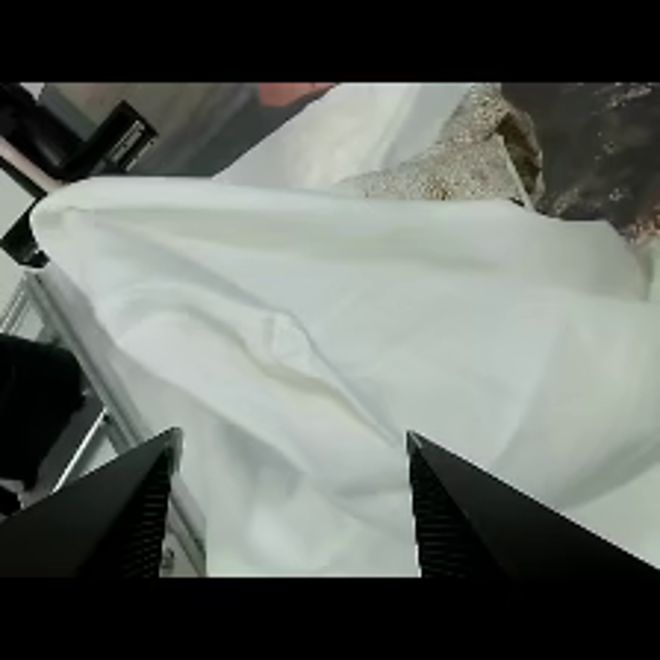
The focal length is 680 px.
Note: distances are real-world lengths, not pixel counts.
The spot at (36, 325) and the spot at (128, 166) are 33.6 cm apart.
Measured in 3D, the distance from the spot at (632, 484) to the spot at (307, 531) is 21.1 cm.
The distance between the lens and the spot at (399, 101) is 50.3 cm.
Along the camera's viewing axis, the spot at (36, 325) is 80.3 cm out.
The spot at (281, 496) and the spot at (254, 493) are 2.5 cm apart.
